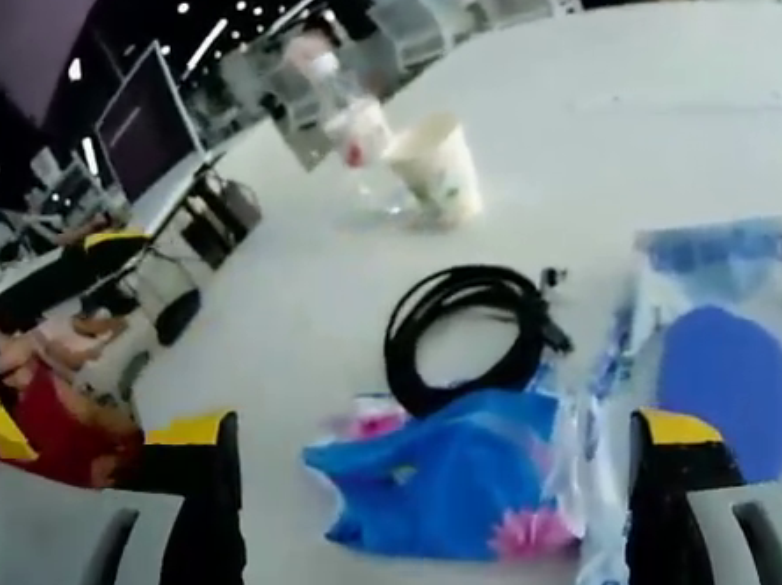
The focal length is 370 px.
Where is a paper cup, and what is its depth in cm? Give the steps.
Location: (429, 155)
Endpoints: (408, 187), (470, 156)
Apparent size = √((470 - 408)² + (187 - 156)²) = 69 px
Real size ≈ 5.5 cm
Depth = focal length · real size / apparent size = 370 · 5.5 / 69 = 29.5 cm
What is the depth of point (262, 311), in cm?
36.8
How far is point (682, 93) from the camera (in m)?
0.314
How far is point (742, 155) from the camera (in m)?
0.218
